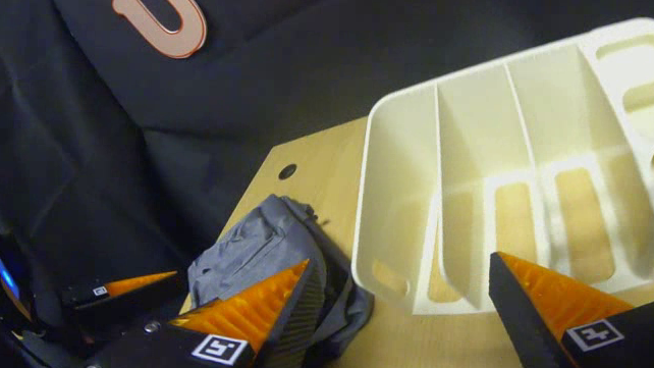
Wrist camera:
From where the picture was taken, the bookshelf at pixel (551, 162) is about 33 cm away.
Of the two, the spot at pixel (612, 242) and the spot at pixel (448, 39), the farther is the spot at pixel (448, 39).
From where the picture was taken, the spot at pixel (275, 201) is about 61 cm away.
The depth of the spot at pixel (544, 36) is 41 cm.
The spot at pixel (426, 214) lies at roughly 42 cm from the camera.
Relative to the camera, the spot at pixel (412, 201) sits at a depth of 41 cm.
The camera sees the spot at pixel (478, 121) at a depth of 33 cm.
